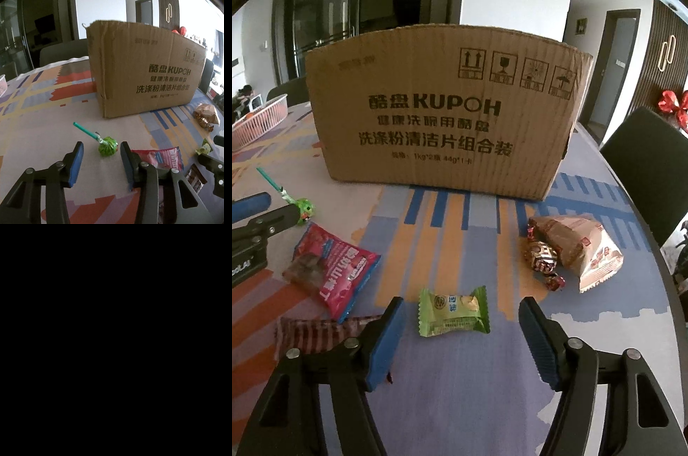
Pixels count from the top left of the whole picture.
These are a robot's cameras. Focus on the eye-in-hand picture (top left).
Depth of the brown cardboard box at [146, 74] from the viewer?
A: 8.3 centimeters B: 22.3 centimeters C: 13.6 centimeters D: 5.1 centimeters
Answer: C: 13.6 centimeters
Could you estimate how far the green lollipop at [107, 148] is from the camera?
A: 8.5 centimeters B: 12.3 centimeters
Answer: B: 12.3 centimeters
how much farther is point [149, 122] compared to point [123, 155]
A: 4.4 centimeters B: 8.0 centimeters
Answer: B: 8.0 centimeters
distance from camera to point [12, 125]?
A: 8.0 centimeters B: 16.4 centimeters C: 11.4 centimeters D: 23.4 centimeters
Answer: B: 16.4 centimeters
